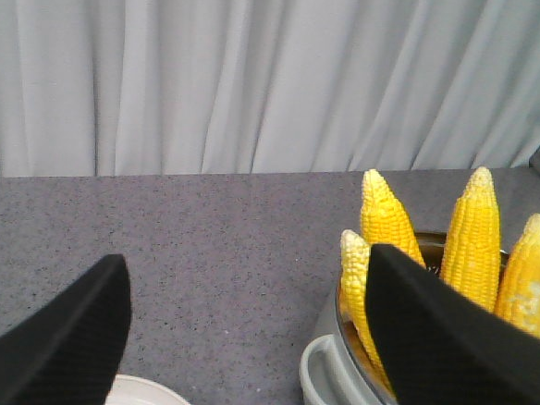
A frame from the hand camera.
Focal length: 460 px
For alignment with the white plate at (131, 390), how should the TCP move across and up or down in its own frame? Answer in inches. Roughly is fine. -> left 4 and down 10
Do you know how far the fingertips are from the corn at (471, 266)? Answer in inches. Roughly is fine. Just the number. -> 14
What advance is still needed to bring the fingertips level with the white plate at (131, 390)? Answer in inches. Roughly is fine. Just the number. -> 8
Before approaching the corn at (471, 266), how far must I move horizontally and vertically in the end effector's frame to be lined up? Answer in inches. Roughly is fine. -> right 8 and down 6
